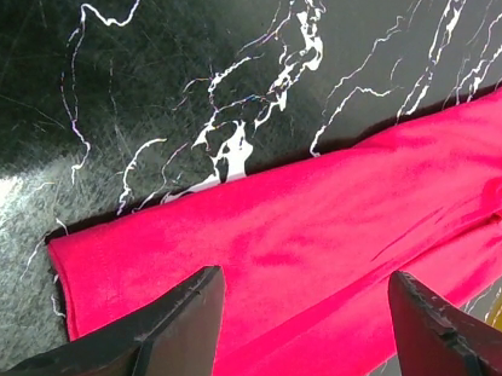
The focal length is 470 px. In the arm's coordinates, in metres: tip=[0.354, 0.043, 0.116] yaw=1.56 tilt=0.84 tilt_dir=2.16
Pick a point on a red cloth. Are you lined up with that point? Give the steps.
Red cloth: at (448, 195)
Going straight down, the gripper lands at: (153, 187)
Error right in the image: about 0.241 m
Error up in the image: about -0.064 m
Image right, in the arm's axes = (cos(yaw), sin(yaw)) = (cos(1.56), sin(1.56)) = (0.011, 1.000)
Image up, in the arm's axes = (-sin(yaw), cos(yaw)) = (-1.000, 0.011)
Move = error right * image right + error up * image up = 0.241 * (0.011, 1.000) + (-0.064) * (-1.000, 0.011) = (0.067, 0.240) m
Goal = tip + move = (0.354, 0.043) + (0.067, 0.240) = (0.421, 0.283) m
Distance to move = sqrt(0.067^2 + 0.240^2) = 0.249 m
Lined up (within 0.02 m)? 0.249 >= 0.02, so no
